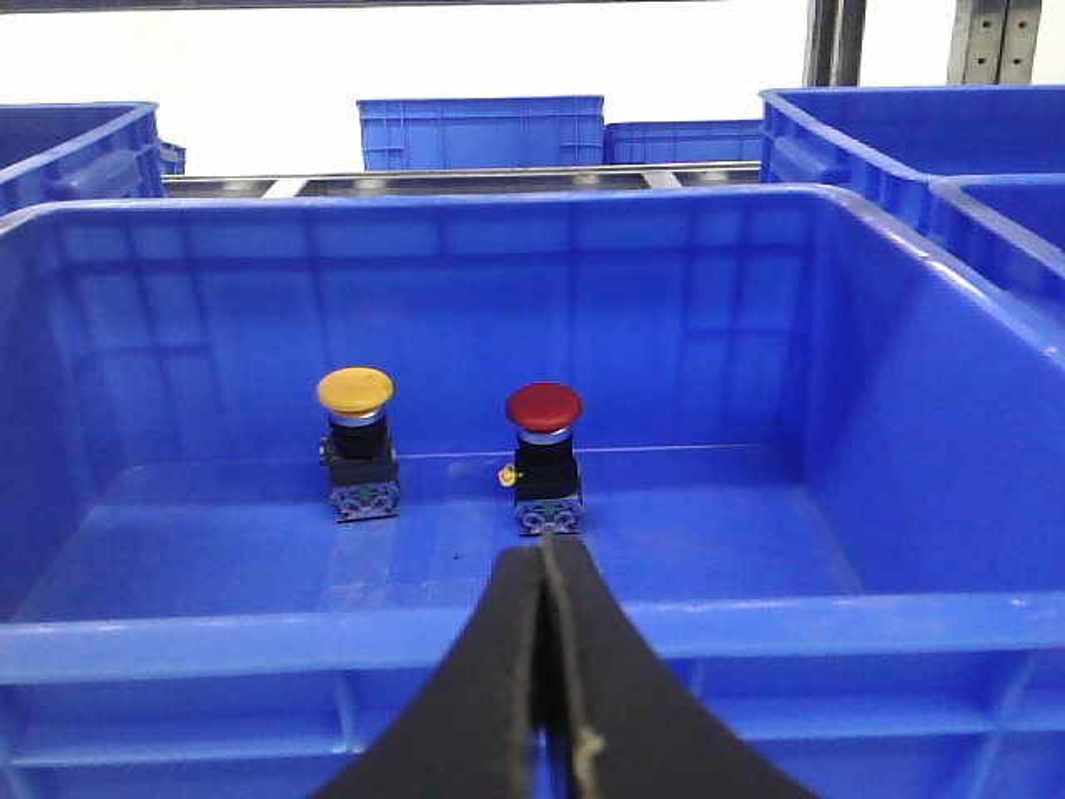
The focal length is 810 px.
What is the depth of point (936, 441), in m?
0.319
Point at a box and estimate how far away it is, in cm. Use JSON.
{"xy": [822, 428], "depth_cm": 42.2}
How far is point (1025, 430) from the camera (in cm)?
26.6
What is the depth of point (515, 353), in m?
0.449
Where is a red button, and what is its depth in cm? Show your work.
Pixel: (541, 406)
Endpoints: (506, 407), (581, 407)
Size in the image = 581 − 506 = 75 px
Physical size ≈ 3.6 cm
Distance from the camera = focal length × physical size ÷ size in the image = 810 × 3.6 ÷ 75 = 38.9 cm
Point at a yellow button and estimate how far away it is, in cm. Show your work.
Pixel: (356, 390)
Endpoints: (318, 390), (393, 390)
Size in the image = 393 − 318 = 75 px
Physical size ≈ 3.6 cm
Distance from the camera = focal length × physical size ÷ size in the image = 810 × 3.6 ÷ 75 = 38.9 cm
